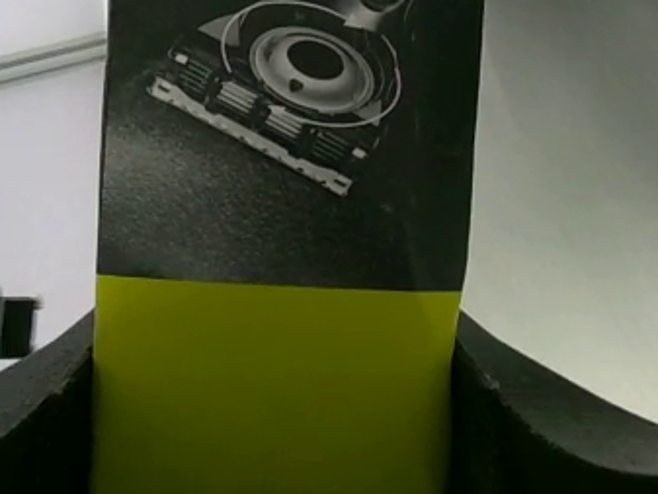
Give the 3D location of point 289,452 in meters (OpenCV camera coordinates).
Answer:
(-0.005, 0.028, 0.105)

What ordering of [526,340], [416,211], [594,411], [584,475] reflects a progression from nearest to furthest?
1. [584,475]
2. [594,411]
3. [416,211]
4. [526,340]

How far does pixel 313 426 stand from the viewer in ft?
0.347

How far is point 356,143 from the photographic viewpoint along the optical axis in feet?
0.346

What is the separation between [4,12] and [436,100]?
2.950 ft

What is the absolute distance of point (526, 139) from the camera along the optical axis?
19.6 centimetres

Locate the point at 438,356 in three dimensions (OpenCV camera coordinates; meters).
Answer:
(0.015, 0.015, 0.108)

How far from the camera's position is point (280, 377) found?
4.14 inches

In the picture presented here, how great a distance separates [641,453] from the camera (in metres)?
0.070

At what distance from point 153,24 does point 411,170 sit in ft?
0.134

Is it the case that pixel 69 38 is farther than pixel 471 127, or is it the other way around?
pixel 69 38

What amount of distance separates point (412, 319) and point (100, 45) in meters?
0.985

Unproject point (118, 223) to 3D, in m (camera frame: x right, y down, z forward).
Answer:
(-0.029, -0.003, 0.102)

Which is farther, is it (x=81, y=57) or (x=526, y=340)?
(x=81, y=57)

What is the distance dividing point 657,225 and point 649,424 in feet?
0.304

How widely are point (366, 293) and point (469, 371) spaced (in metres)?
0.017

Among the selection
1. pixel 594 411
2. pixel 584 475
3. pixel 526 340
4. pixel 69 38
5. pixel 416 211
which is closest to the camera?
pixel 584 475

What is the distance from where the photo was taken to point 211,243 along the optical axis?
0.340 feet

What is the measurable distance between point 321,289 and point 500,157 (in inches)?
4.65

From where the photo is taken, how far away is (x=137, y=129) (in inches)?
4.00

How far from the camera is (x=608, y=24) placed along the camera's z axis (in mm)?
157

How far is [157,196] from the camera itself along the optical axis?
102 millimetres

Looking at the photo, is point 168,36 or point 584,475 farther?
point 168,36
